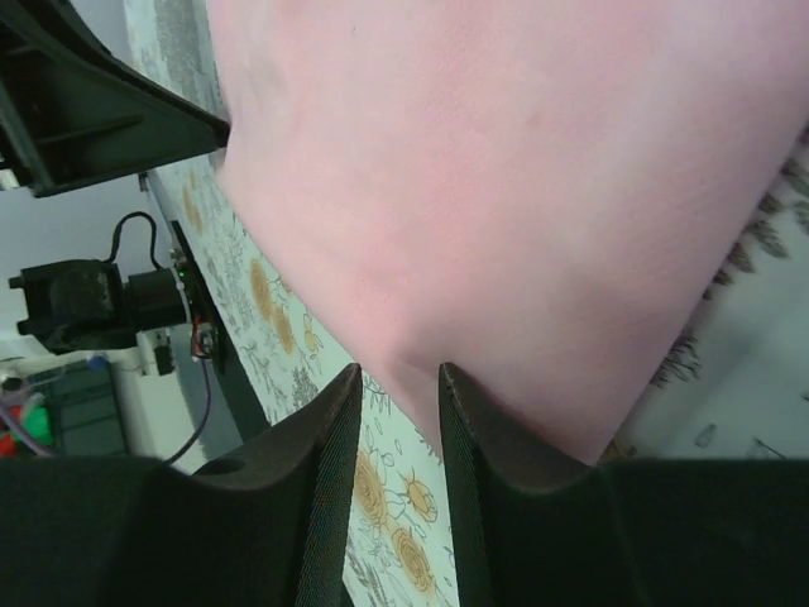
The forward distance from the fingertips along the gripper's axis to the pink cloth @ (503, 189) is 1.2 cm.
The arm's lateral step to align the jaws with the pink cloth @ (503, 189) is 2.4 cm to the right.
